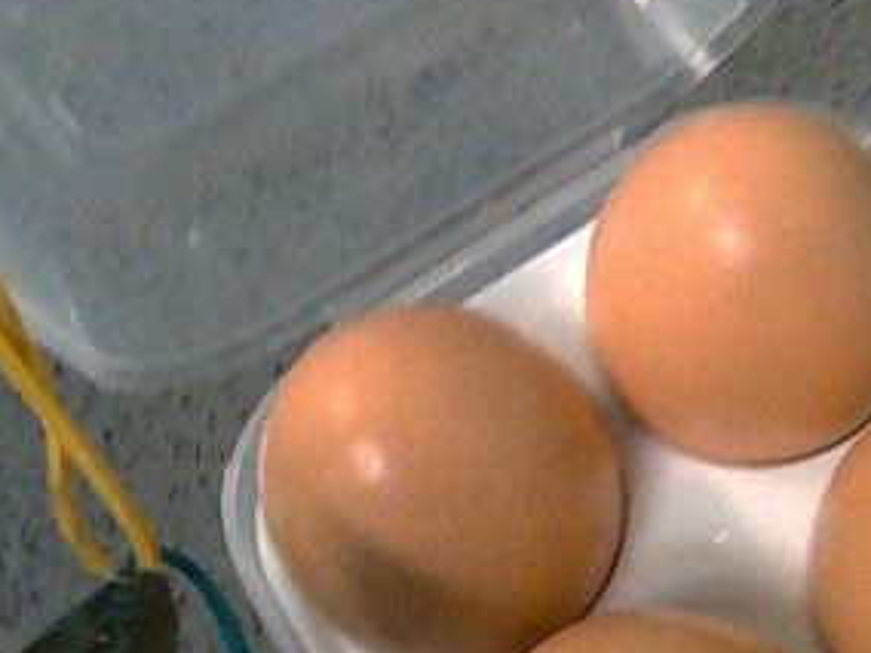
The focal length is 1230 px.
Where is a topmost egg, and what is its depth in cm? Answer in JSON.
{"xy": [752, 262], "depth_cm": 13.5}
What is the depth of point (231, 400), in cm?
20.7
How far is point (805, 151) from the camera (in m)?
0.142
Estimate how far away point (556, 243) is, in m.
0.171
